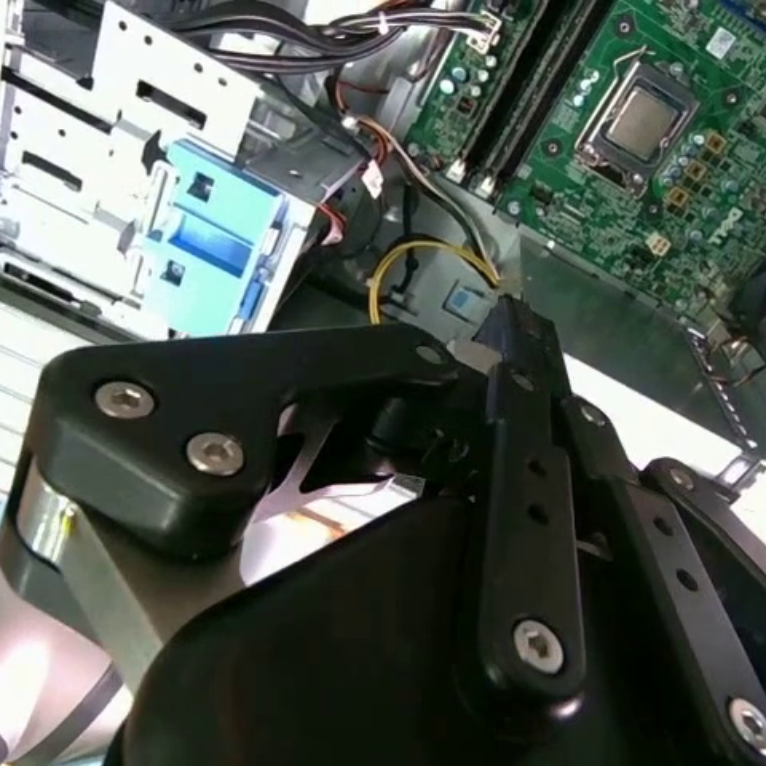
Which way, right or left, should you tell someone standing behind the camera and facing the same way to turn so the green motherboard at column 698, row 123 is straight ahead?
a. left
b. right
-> b.
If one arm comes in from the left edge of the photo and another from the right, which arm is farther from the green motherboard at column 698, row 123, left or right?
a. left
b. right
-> a.
